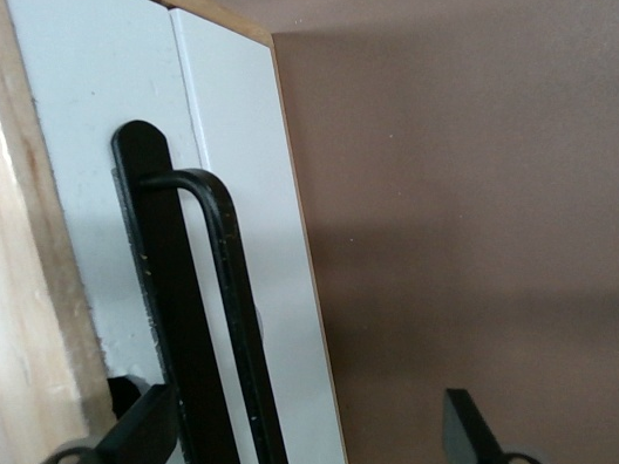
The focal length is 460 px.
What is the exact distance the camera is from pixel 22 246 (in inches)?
5.42

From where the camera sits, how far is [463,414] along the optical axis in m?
0.125

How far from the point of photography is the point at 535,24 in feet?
0.850

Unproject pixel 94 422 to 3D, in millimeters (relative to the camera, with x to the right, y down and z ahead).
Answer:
(-69, 61, 148)

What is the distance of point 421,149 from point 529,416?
0.651 feet

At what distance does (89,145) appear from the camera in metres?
0.162

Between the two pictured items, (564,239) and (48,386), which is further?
(564,239)

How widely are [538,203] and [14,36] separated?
0.884ft

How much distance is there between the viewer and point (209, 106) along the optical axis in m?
0.232

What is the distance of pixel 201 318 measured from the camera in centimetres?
19.6

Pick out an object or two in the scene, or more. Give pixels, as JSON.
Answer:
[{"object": "handle", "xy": [224, 345]}, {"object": "drawer", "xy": [247, 274]}]

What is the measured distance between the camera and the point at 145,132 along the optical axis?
0.600 feet

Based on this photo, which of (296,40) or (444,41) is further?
(296,40)

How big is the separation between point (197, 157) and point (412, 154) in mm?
145

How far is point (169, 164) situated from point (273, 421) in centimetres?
11.5

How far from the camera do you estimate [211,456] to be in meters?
0.184

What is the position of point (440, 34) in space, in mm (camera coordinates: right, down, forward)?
(81, -123, 279)
